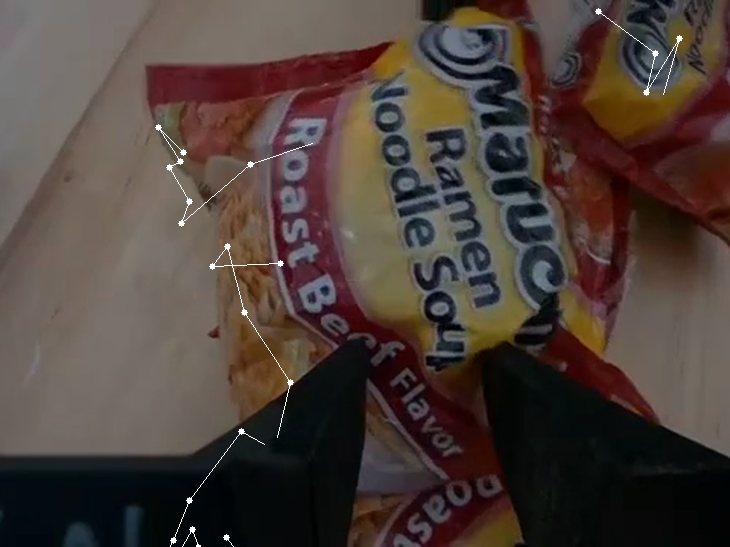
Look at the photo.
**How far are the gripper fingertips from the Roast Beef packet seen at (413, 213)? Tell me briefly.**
My estimate: 3.5 cm.

